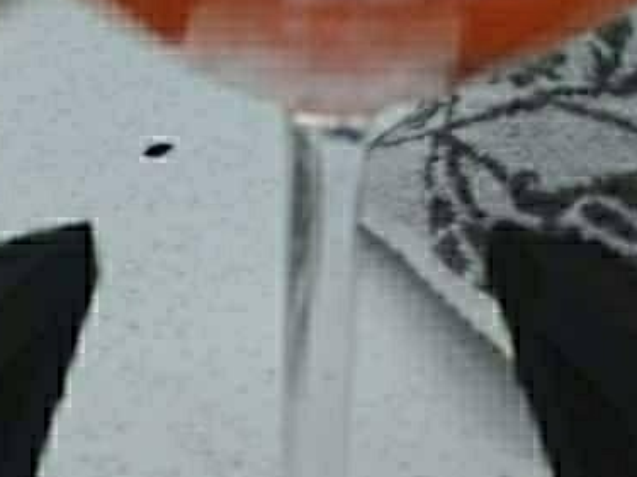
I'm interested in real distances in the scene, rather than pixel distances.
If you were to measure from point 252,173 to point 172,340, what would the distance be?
0.264ft

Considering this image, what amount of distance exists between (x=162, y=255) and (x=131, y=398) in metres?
0.056

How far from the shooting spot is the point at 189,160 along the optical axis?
332 millimetres

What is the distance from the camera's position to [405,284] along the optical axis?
0.903 feet

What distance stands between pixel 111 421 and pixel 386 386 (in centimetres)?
5.8

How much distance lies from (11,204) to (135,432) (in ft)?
0.344

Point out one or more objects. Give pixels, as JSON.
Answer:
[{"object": "stem", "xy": [318, 331]}]

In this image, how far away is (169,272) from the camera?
0.281 metres

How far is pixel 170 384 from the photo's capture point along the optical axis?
9.61 inches

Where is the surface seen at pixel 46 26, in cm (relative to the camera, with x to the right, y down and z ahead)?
(-10.3, -8.1, 42.6)

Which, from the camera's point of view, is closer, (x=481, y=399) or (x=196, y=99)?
(x=481, y=399)

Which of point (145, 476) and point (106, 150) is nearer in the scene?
point (145, 476)

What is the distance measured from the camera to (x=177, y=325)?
26.2cm

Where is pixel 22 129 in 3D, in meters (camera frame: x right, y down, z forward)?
(-0.092, -0.034, 0.351)

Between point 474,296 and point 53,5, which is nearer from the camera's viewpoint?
point 474,296

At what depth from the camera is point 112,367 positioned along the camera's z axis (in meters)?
0.249

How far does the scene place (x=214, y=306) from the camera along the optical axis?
26.8 centimetres

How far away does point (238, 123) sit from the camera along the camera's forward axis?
13.88 inches
